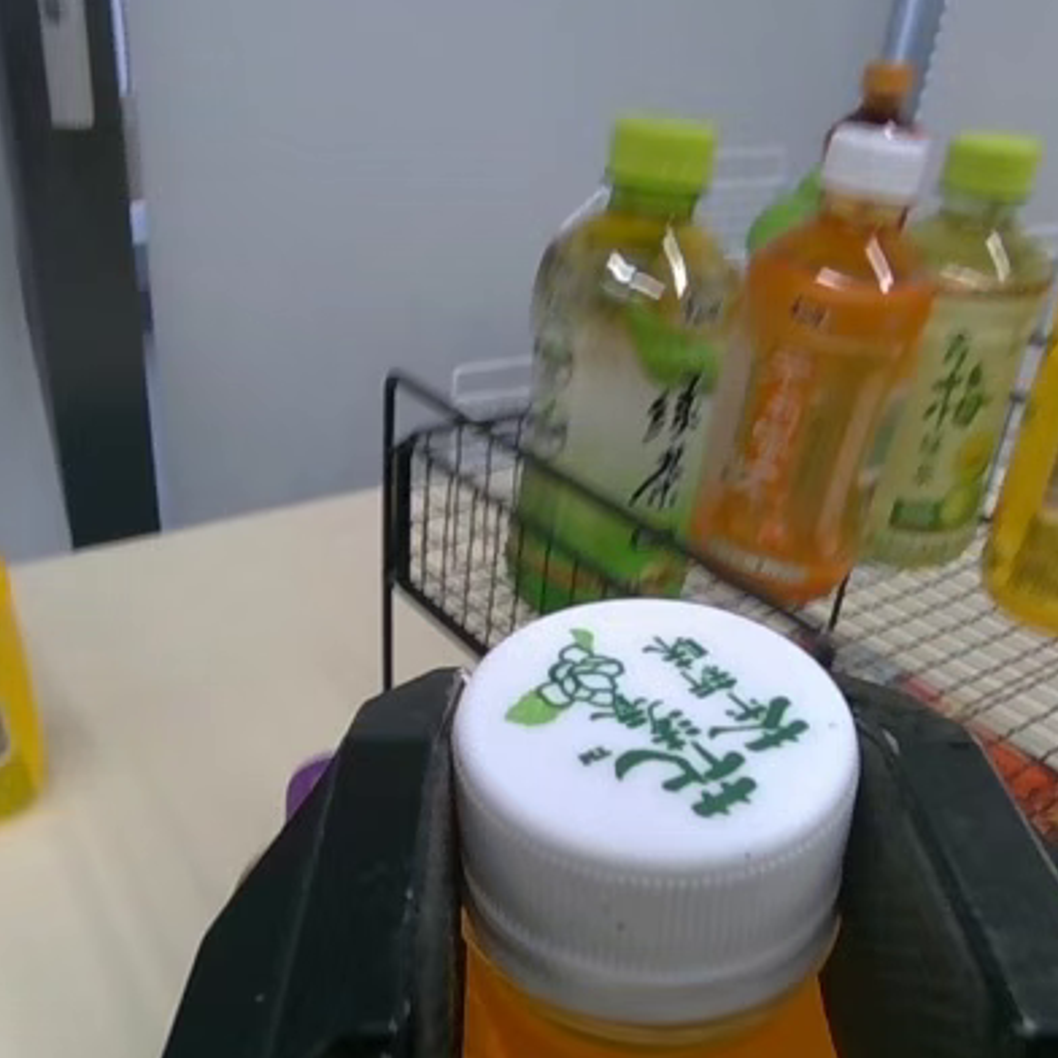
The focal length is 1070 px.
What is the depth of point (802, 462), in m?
0.343
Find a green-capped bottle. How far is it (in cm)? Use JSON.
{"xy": [632, 284], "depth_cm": 32.2}
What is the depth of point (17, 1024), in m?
0.379
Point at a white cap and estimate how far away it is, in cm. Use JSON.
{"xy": [657, 757], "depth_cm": 7.8}
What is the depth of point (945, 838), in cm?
6.8
